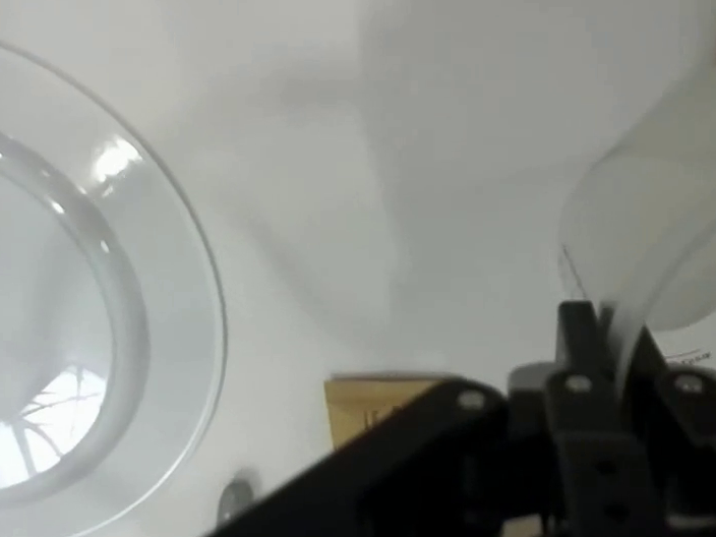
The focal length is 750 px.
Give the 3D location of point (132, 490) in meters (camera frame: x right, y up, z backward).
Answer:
(-0.077, -0.078, -0.273)

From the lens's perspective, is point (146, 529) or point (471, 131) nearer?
point (471, 131)

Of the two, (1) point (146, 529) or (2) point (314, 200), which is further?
(1) point (146, 529)

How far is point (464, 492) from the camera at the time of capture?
12.0 cm

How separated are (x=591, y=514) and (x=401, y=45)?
0.561 ft

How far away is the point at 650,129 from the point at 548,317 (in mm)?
70

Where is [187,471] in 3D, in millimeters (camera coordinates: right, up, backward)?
(-59, -72, -275)

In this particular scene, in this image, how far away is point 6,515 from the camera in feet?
0.92

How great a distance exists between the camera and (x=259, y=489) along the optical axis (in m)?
0.28

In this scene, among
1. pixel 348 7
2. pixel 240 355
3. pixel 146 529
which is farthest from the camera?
pixel 146 529

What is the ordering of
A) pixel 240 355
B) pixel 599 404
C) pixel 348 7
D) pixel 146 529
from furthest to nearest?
pixel 146 529, pixel 240 355, pixel 348 7, pixel 599 404

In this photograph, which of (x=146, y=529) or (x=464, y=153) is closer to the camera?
(x=464, y=153)

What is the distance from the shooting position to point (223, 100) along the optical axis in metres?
0.23

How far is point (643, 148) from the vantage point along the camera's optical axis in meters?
0.23

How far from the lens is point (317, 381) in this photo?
261 mm

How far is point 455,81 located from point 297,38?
0.160ft

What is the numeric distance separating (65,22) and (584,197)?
0.17m

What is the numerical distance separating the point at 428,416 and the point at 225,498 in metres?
0.18

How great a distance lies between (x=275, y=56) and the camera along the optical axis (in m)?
0.23

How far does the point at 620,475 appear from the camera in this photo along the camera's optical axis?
0.304 ft

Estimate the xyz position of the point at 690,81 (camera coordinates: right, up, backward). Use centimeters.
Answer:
(10.3, 5.8, -22.1)

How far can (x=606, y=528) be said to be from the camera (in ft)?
0.27

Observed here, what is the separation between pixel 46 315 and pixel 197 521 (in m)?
0.09
